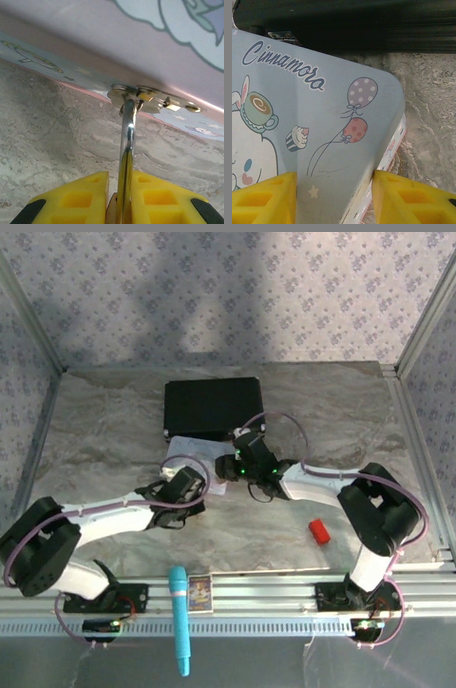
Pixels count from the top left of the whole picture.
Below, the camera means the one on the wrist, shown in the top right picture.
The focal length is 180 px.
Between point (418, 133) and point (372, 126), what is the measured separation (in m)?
0.079

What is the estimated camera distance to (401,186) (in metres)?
0.074

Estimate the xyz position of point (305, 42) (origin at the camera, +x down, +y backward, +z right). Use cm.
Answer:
(-7.1, -18.2, -3.9)

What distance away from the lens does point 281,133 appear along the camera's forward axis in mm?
104

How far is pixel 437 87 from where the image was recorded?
15.4cm

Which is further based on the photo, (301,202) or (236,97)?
(236,97)

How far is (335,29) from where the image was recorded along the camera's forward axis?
5.95 inches

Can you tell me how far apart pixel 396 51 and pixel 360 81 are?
8.6 centimetres

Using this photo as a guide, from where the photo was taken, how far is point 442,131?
14.4cm

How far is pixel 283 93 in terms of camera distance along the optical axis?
11.2 centimetres

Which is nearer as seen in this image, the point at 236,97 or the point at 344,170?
the point at 344,170

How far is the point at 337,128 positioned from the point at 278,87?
0.050m

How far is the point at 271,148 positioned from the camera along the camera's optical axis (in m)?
0.104

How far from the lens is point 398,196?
67mm

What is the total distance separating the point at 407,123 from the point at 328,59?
8.8cm

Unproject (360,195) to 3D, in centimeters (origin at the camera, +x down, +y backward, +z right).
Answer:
(3.9, -8.6, 0.7)

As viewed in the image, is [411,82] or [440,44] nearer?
[440,44]
